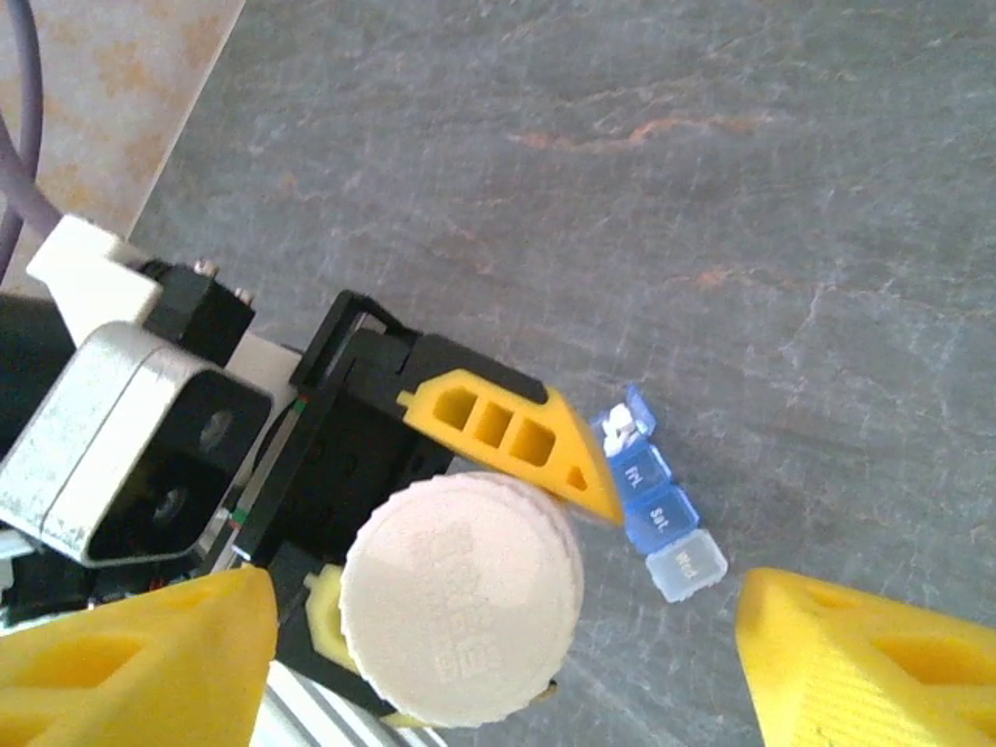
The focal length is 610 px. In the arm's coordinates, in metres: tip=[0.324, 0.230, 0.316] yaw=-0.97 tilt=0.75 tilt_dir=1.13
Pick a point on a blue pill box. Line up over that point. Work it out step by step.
Blue pill box: at (662, 506)
Spot straight below the gripper: (542, 582)
Error right in the image ≈ -0.029 m, ignoring height (the point only appears right of the landing spot because of the viewpoint)
Error up in the image ≈ 0.000 m
Image right, in the arm's axes = (cos(yaw), sin(yaw)) = (cos(-0.97), sin(-0.97)) = (0.565, -0.825)
Image up, in the arm's axes = (-sin(yaw), cos(yaw)) = (0.825, 0.565)
Move = error right · image right + error up · image up = -0.029 · (0.565, -0.825) + 0.000 · (0.825, 0.565) = (-0.016, 0.024) m
Goal = tip + move = (0.324, 0.230) + (-0.016, 0.024) = (0.308, 0.254) m
Distance to move = √((-0.016)² + 0.024²) = 0.029 m
Lined up to begin with (within 0.02 m)? 0.029 ≥ 0.02, so no
